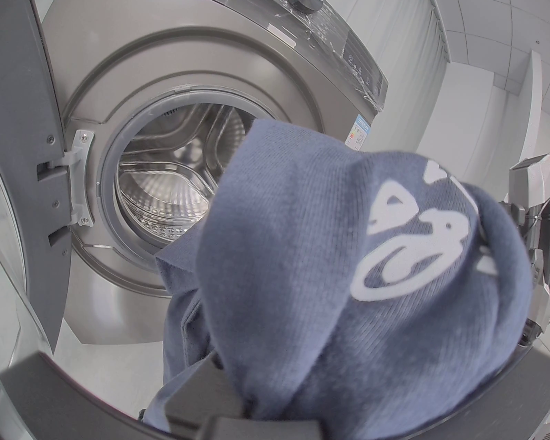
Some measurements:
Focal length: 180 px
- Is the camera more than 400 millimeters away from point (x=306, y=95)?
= no
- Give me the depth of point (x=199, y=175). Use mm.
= 515
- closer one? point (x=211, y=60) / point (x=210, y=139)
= point (x=211, y=60)
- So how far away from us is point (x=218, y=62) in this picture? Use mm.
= 165
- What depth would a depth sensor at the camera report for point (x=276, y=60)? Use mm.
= 189
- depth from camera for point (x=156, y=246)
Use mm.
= 311
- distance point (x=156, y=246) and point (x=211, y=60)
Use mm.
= 323
